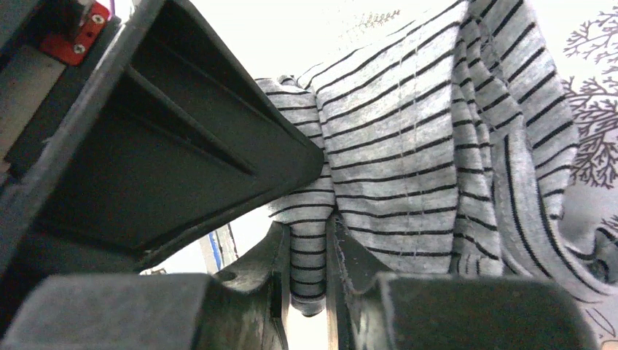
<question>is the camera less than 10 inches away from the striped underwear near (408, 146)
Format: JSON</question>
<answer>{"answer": true}</answer>
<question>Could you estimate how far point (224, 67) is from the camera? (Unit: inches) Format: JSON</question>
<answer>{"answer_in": 3.6}</answer>
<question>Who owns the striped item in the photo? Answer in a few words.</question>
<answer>Can't tell from the photo</answer>
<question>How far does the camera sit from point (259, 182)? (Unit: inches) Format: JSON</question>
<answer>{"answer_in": 4.2}</answer>
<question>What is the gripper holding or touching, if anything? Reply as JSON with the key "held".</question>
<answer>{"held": "grey and black striped cloth"}</answer>
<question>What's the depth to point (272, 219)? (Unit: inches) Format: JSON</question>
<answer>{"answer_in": 5.2}</answer>
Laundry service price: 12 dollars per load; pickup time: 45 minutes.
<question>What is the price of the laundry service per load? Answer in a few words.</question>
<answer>12 dollars</answer>
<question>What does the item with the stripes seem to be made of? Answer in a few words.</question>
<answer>Soft fabric</answer>
